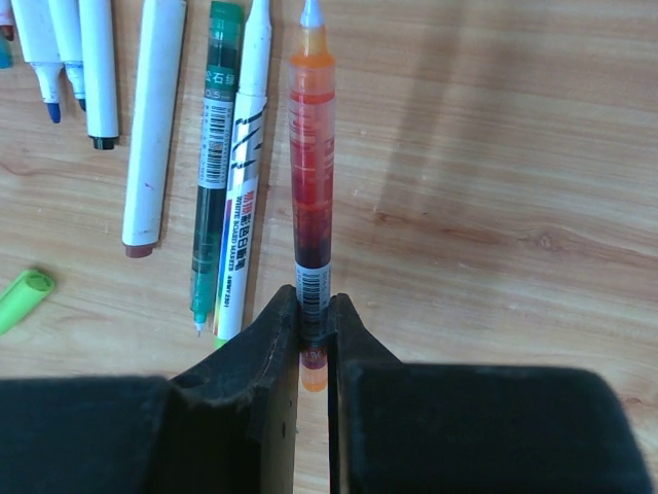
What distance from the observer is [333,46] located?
0.137 m

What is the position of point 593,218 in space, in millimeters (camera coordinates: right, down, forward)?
(85, -9, 140)

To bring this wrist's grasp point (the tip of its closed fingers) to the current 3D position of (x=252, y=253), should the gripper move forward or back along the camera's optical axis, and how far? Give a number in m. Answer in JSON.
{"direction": "forward", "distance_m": 0.020}

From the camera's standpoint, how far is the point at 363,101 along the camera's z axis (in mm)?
142

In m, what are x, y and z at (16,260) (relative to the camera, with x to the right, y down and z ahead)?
(-0.138, 0.006, 0.195)

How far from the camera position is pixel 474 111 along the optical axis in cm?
13.6

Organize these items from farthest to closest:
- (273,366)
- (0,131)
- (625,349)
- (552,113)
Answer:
(0,131), (625,349), (552,113), (273,366)

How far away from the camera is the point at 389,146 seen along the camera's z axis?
145 mm

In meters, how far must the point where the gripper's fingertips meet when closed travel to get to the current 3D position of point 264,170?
0.048

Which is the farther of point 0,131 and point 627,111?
point 0,131

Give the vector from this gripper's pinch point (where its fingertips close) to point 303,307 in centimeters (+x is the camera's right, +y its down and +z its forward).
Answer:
(-0.2, 0.0, -2.7)

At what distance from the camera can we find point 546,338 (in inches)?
6.19

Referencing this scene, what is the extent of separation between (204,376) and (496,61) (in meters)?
0.118

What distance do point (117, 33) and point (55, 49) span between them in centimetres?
2.2

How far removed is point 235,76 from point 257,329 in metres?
0.085

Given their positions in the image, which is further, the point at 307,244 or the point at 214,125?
the point at 214,125

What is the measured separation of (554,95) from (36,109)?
7.18 inches

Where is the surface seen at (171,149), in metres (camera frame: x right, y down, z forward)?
(-0.058, -0.036, 0.161)

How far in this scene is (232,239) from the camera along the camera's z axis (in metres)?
0.158

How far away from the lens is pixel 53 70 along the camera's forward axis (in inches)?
6.02

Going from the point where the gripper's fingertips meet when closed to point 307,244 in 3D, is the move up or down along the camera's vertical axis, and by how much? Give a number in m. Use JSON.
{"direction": "up", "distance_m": 0.018}

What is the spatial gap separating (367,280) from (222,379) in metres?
0.095

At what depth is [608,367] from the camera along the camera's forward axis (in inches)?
6.15

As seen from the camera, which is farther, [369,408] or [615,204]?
[615,204]

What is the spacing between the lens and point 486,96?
0.134m

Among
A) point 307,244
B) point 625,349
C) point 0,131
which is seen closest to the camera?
point 307,244
